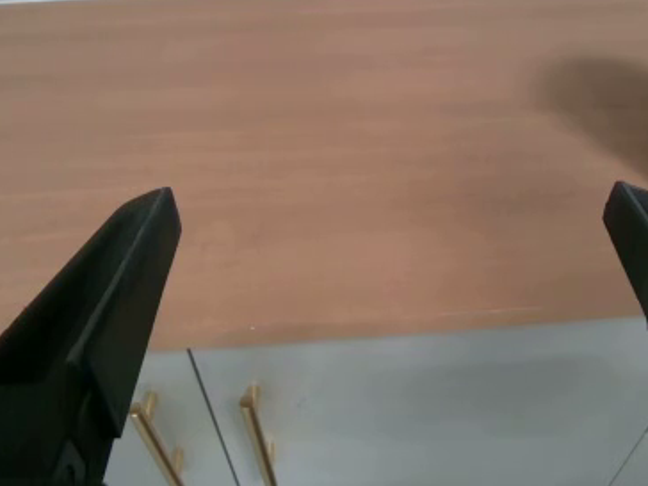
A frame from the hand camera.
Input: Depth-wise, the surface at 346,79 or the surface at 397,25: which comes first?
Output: surface at 346,79
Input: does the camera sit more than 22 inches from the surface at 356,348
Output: No.
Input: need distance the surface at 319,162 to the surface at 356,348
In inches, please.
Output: 7.2
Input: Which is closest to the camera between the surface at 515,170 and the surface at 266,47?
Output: surface at 515,170
